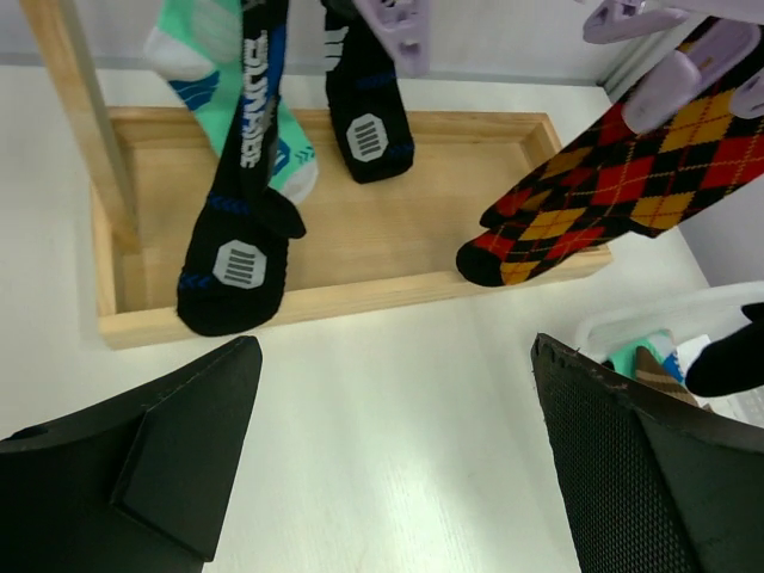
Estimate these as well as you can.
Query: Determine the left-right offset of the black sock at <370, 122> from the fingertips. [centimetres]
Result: Estimate: 2.5 centimetres to the left.
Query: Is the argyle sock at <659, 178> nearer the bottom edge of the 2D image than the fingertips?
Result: No.
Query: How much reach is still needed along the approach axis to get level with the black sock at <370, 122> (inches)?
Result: Around 16.1 inches to go.
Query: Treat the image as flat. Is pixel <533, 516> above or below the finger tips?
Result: In the image, pixel <533, 516> is below the finger tips.
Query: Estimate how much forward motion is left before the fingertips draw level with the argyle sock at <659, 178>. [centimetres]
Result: 16.6 centimetres ahead.
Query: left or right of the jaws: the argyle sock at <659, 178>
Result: Looks like right.
